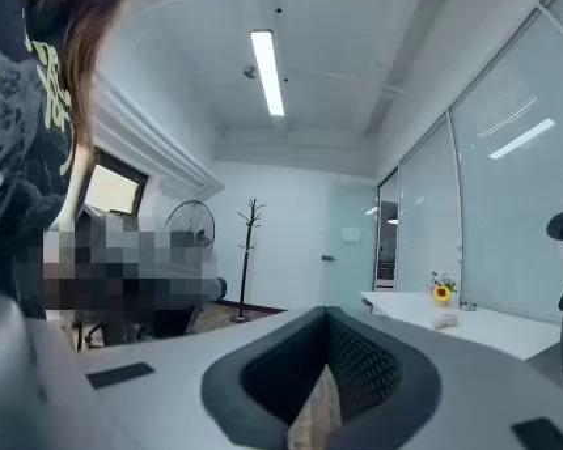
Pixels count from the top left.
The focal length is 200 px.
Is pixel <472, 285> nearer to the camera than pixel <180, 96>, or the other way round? pixel <472, 285>
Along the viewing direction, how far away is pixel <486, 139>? 0.75 m
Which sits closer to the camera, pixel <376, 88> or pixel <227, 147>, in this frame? pixel <376, 88>
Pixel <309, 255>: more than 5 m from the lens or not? nope
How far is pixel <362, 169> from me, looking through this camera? 3.22 m
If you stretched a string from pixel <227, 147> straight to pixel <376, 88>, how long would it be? 2.82 m
